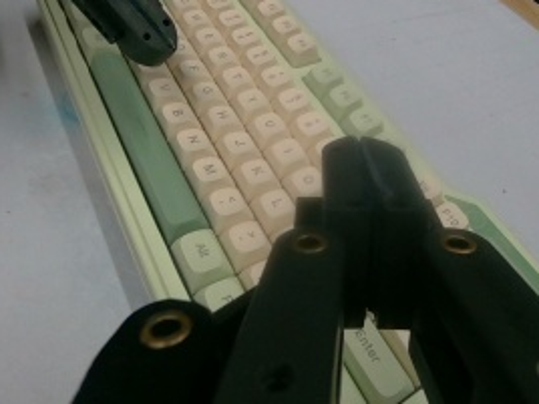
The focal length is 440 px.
> Seen from the camera, which is farther off, the green space bar or the keyboard?
The keyboard.
